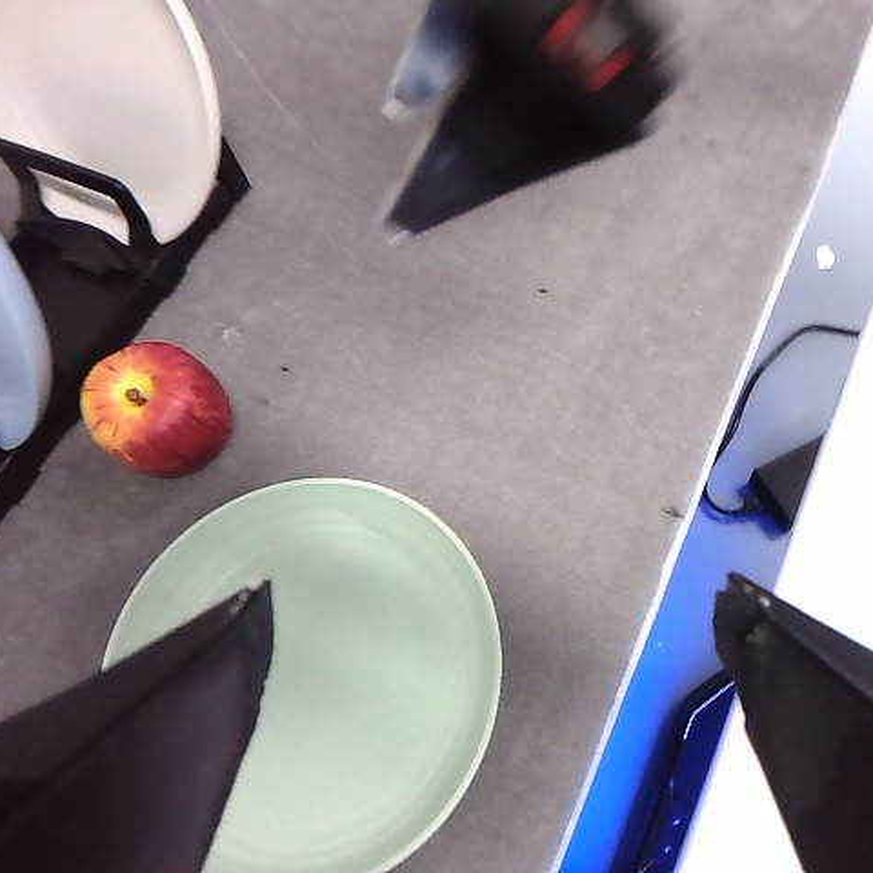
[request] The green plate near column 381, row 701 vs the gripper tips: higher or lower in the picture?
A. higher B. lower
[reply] B
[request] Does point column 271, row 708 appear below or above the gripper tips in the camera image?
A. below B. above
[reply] A
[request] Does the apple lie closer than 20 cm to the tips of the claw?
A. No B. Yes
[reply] A
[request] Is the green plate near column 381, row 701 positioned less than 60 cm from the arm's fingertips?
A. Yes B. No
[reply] A
